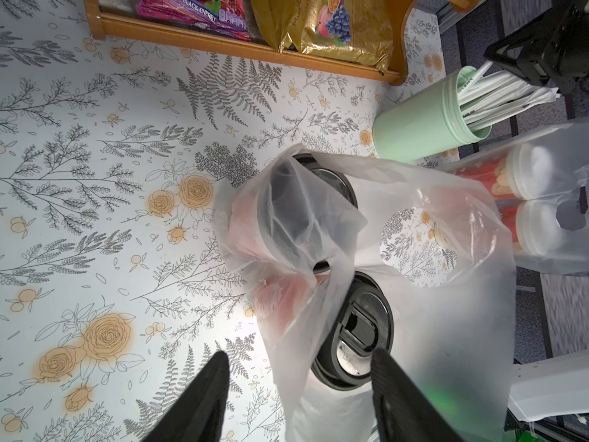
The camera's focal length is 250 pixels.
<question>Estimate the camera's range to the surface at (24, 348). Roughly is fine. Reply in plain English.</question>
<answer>The camera is separated from the surface at (24, 348) by 23cm.</answer>
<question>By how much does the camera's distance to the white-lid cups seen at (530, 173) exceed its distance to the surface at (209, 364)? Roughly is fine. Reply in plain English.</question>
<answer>From the viewpoint, the white-lid cups seen at (530, 173) is farther than the surface at (209, 364) by approximately 31cm.</answer>
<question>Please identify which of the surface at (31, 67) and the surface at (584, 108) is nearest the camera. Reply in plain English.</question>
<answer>Between the surface at (584, 108) and the surface at (31, 67), the nearer to the camera turns out to be the surface at (31, 67).</answer>
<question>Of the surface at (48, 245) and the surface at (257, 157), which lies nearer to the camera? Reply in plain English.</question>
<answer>Of the surface at (48, 245) and the surface at (257, 157), the one in front from the camera's view is the surface at (48, 245).</answer>
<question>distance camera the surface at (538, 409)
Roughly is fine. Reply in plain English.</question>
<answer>The depth of the surface at (538, 409) is 34cm.</answer>
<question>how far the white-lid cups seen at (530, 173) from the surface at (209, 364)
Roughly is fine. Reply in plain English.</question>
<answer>The estimated distance from the surface at (209, 364) to the white-lid cups seen at (530, 173) is 53cm.</answer>
